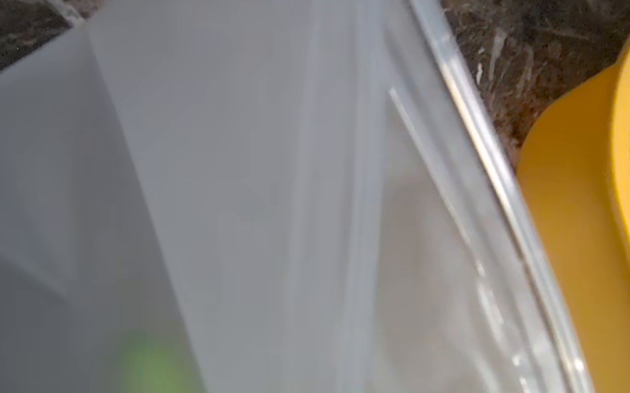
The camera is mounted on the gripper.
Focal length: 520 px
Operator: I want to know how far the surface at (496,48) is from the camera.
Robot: Maybe 23.9 cm.
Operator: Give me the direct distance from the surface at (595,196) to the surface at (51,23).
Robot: Close to 18.2 cm.
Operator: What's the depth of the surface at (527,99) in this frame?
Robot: Close to 24.0 cm.
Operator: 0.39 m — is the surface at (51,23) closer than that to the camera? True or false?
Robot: true
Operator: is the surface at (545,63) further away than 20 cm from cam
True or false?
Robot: true
